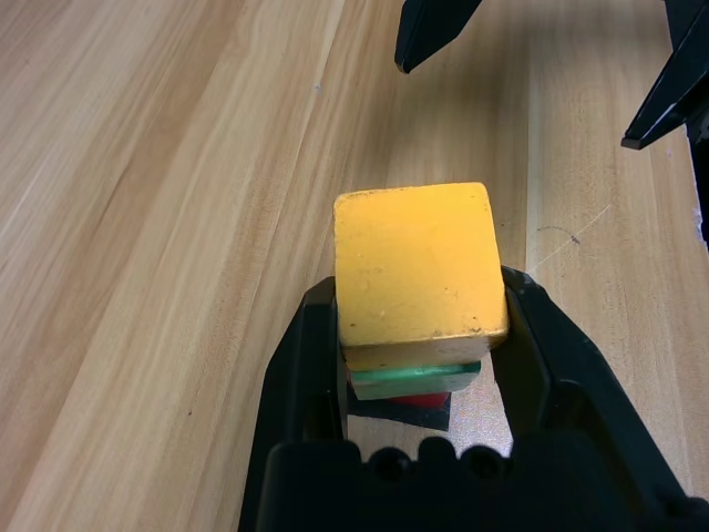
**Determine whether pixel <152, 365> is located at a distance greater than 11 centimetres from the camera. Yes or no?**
yes

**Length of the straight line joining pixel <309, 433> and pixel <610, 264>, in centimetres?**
Around 20.1 centimetres, point to point.

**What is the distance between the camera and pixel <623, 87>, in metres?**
That's 0.266 metres.

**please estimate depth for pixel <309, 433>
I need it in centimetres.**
I'd estimate 7.8 centimetres.

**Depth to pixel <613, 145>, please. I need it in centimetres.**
24.9 centimetres.

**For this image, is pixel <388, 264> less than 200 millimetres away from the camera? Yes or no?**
yes

